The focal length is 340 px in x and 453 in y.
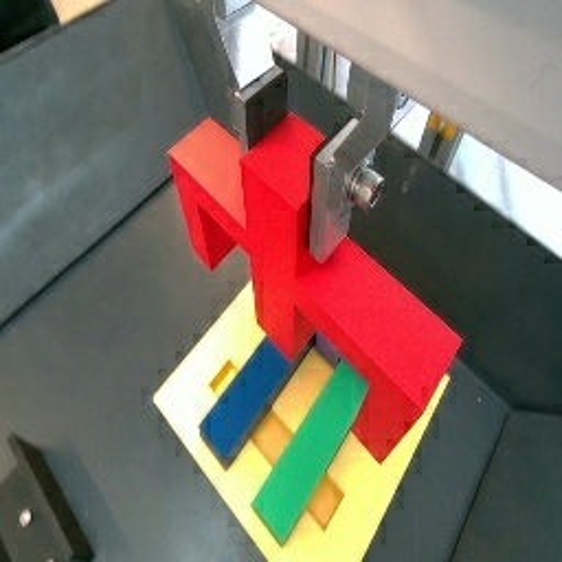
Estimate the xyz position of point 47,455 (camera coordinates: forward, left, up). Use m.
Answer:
(0.386, 0.259, -0.149)

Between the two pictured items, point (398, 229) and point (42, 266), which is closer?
point (398, 229)

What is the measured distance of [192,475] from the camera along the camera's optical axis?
0.380 m

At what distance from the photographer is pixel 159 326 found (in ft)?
1.488

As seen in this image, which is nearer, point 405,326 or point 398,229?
point 405,326

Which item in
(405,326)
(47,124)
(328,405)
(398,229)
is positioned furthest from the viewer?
(47,124)

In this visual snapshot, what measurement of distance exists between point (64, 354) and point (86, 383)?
4.6 cm

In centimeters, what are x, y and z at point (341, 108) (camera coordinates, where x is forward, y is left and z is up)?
(41.6, -8.1, 15.8)

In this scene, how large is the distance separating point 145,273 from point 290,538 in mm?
323

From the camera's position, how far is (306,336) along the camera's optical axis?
0.671 feet

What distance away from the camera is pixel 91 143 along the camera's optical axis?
495 millimetres

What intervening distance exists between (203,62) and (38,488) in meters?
0.478

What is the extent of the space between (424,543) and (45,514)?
14.88 inches

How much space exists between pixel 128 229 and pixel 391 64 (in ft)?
1.676

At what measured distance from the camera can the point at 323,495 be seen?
13.53 inches

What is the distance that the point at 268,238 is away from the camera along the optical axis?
0.153m

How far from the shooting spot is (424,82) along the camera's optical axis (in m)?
0.068

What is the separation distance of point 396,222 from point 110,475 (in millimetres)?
400

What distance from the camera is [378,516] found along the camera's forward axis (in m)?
0.317

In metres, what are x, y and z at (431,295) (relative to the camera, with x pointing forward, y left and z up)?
(0.432, -0.199, -0.014)

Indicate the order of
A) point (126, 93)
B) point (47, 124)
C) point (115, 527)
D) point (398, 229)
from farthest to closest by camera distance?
1. point (126, 93)
2. point (47, 124)
3. point (398, 229)
4. point (115, 527)

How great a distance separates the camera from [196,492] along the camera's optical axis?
0.373 metres

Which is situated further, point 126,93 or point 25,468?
point 126,93
